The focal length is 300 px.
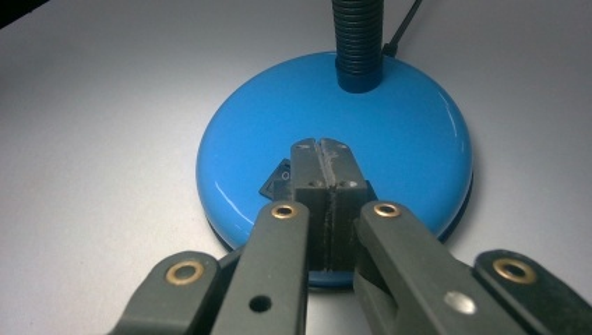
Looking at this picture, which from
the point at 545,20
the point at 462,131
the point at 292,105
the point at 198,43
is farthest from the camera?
the point at 198,43

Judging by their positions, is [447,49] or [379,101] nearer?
[379,101]

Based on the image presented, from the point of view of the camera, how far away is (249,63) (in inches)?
8.82

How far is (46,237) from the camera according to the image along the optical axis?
0.170 metres

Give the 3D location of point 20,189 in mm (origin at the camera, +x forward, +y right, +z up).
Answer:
(196, -179, -14)

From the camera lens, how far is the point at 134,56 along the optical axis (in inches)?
10.35

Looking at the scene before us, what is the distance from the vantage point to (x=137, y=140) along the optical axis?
201mm

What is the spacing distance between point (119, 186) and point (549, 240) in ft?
0.722

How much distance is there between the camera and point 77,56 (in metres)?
0.286

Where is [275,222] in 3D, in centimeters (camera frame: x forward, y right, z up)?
(6.8, -0.4, -1.2)

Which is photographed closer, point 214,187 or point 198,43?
point 214,187

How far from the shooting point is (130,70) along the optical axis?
251mm

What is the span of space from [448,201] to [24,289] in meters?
0.209

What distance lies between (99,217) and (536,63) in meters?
0.270

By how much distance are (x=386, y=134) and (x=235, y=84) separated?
0.120 meters

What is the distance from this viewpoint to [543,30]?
192 mm

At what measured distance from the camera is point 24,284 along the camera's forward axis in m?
0.157

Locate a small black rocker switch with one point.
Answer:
(279, 175)
